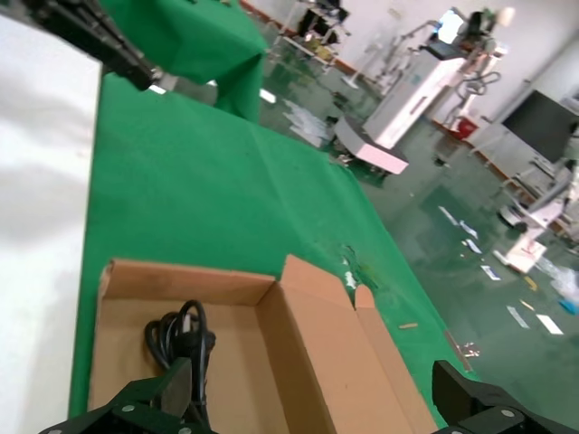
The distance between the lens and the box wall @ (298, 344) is 0.36 metres.
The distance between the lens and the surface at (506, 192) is 5.31 metres.
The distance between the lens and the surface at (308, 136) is 2.92 metres.
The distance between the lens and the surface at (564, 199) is 3.83 metres.
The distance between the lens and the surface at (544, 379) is 2.29 metres.
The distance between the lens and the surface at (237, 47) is 1.29 metres.
